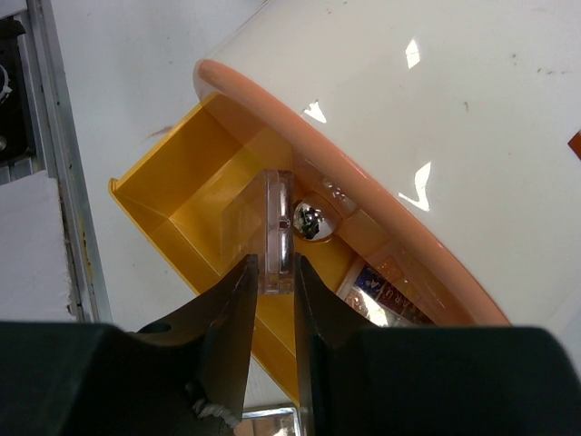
Question: Quick check: how far is the surface at x=72, y=74 from the surface at x=490, y=100? Answer in a sentence.
Answer: The actual distance between the surface at x=72, y=74 and the surface at x=490, y=100 is close to 49.1 centimetres.

Question: closest to cam between the surface at x=460, y=186 and the surface at x=188, y=100? Answer in a sentence.
Answer: Comparing the surface at x=460, y=186 and the surface at x=188, y=100, the smaller distance from the camera belongs to the surface at x=460, y=186.

Question: Under 18 centimetres from the camera, the surface at x=72, y=74? Answer yes or no.
Answer: No.

